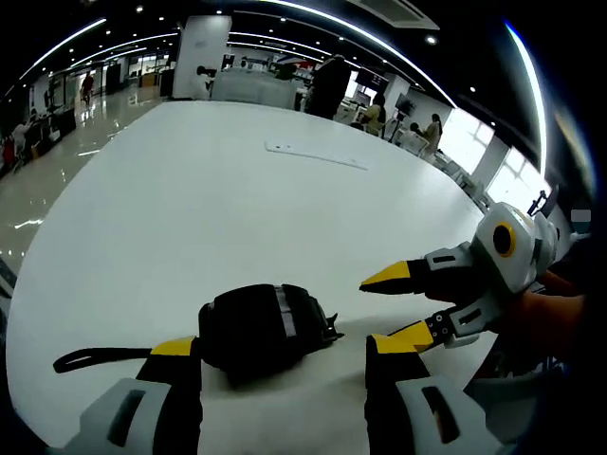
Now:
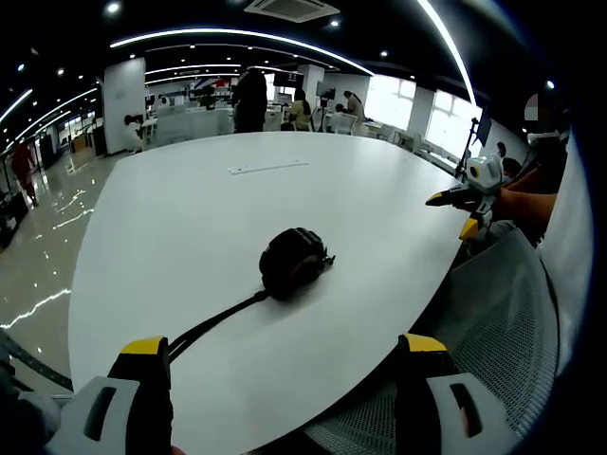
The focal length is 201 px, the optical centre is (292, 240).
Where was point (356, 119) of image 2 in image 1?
[427, 145]
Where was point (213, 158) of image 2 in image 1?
[257, 126]
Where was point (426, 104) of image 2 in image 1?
[497, 157]
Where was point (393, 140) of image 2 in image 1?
[455, 179]
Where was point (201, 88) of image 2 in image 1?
[284, 64]
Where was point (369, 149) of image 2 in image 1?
[430, 178]
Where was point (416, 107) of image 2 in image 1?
[488, 156]
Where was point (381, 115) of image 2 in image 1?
[452, 151]
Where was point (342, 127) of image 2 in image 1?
[411, 148]
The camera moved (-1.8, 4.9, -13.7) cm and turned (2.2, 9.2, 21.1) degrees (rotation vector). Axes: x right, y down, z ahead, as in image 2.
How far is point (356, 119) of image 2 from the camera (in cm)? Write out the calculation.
Same point in image 1: (427, 145)
Lens distortion: too large to triangulate
Depth ≈ 323.2 cm
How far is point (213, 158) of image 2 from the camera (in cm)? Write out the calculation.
Same point in image 1: (257, 126)
Lens distortion: too large to triangulate
Depth ≈ 66.0 cm
